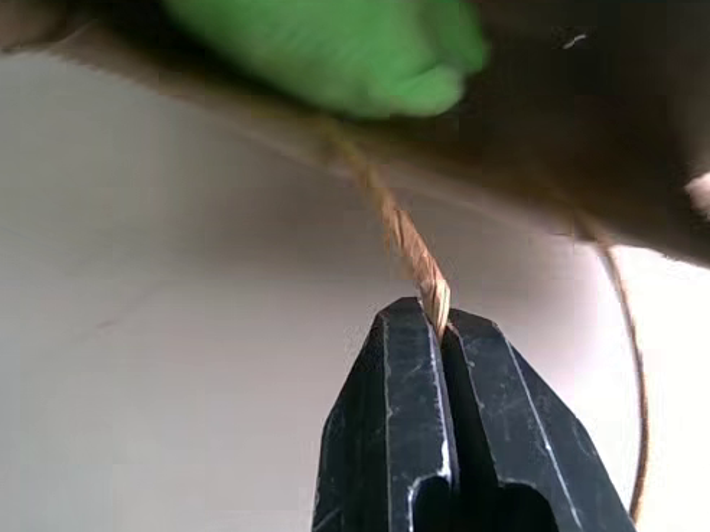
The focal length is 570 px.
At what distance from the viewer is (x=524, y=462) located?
0.060 m

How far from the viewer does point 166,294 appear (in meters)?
0.154

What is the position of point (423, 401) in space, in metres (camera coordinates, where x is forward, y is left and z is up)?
(0.065, -0.008, -0.016)

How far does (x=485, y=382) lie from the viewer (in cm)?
6.9

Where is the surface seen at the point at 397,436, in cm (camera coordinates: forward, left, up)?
(6.1, -0.5, -1.8)

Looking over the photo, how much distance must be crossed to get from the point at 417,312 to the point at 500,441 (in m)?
0.025

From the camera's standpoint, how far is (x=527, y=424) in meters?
0.065

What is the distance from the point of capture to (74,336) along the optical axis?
5.67 inches

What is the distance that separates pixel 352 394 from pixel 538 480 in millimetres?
24

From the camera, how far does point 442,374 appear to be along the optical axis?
0.070 m

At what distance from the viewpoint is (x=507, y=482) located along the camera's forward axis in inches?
2.29

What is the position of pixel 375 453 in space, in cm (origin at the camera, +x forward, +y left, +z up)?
(6.0, -0.2, -2.0)

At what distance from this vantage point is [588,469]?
0.061 metres

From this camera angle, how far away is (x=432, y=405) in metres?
0.065
